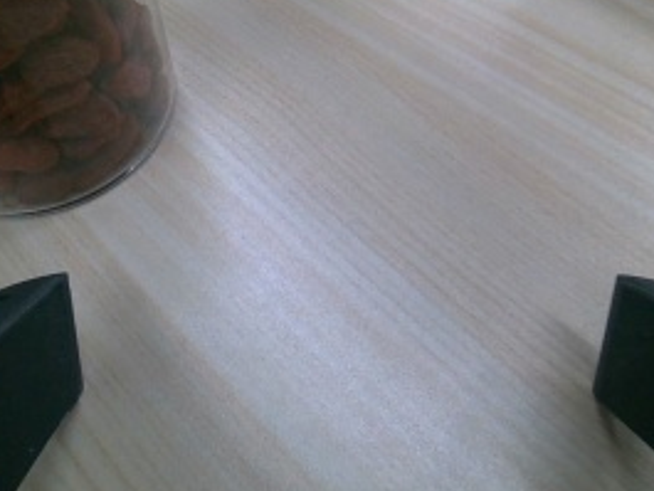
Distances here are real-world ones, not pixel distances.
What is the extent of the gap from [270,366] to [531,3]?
16.5 cm

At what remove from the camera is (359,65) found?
0.185 metres

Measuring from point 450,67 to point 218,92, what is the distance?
0.078 meters

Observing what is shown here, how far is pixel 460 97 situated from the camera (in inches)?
6.99

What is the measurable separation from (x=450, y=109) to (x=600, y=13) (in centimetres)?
7.6

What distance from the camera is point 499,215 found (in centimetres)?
15.3

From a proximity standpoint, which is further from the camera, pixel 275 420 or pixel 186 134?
pixel 186 134

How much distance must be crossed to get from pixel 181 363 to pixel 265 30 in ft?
0.412

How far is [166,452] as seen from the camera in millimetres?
118

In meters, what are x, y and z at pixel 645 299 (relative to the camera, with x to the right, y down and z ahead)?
(0.049, 0.008, 0.086)

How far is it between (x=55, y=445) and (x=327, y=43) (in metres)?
0.151

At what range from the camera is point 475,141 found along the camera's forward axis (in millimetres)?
168

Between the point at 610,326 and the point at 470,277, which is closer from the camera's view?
the point at 610,326

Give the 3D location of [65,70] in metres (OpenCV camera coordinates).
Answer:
(-0.063, -0.042, 0.125)

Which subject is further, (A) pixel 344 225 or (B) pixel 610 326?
(A) pixel 344 225

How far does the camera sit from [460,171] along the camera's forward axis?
0.529ft

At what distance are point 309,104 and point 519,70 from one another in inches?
2.80

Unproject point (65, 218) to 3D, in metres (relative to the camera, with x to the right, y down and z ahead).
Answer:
(-0.076, -0.008, 0.151)

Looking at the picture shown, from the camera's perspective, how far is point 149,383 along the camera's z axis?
0.126 m

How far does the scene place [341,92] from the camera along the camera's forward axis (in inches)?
7.01

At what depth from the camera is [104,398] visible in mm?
124
